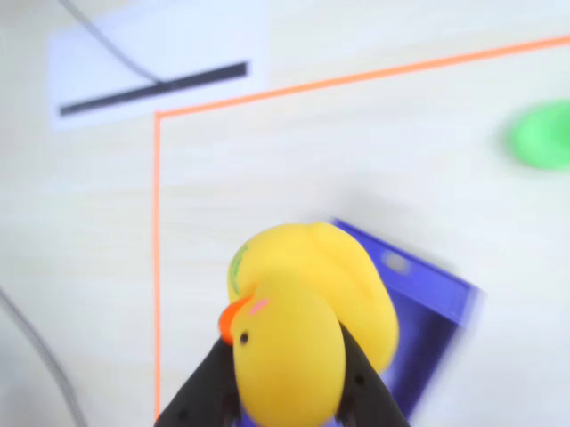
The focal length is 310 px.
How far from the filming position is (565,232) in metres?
0.224
